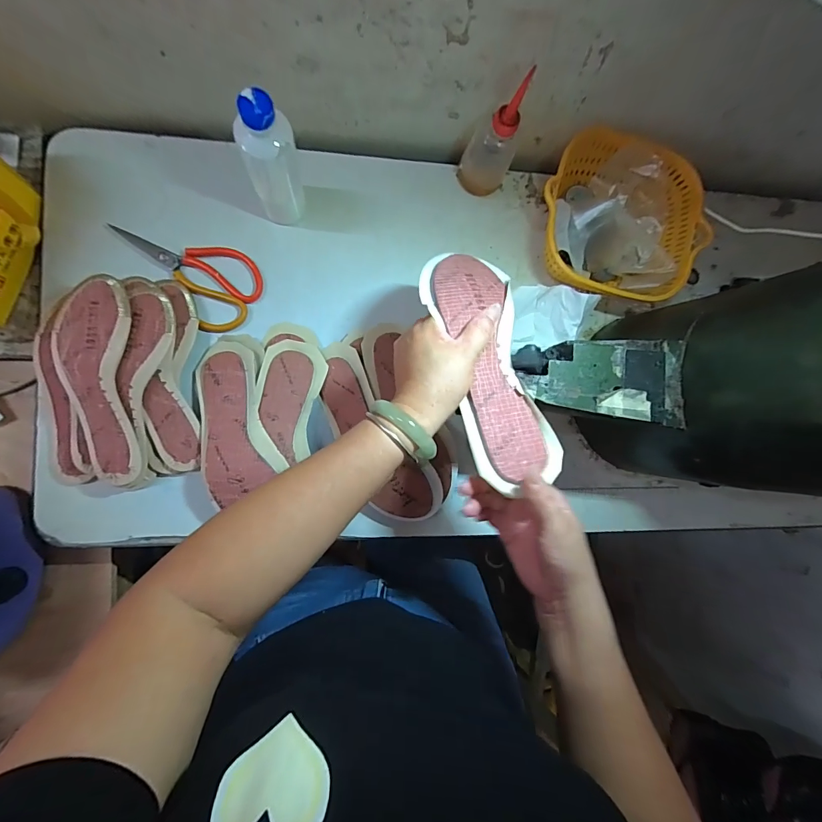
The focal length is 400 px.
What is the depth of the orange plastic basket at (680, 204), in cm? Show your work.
Edges: (627, 132), (627, 299)
Actual size ≈ 22.1 cm
Size in pixels = 299 - 132 = 167 px
Depth = focal length · actual size / size in pixels = 400 · 22.1 / 167 = 52.9 cm
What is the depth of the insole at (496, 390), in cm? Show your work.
Edges: (438, 255), (515, 495)
Actual size ≈ 23.3 cm
Size in pixels = √((515 - 438)² + (495 - 255)²) = 252 px
Depth = focal length · actual size / size in pixels = 400 · 23.3 / 252 = 37.0 cm
